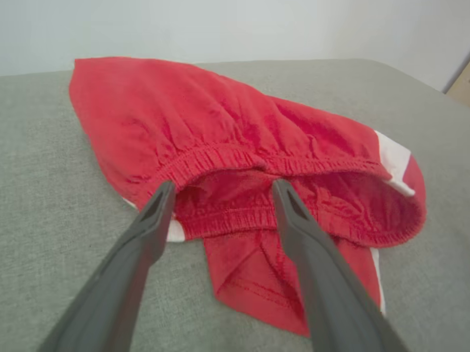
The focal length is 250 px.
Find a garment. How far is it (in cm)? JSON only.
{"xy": [220, 125], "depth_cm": 15.6}
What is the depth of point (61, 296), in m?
0.130
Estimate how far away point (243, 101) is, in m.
0.168
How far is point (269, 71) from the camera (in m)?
0.410
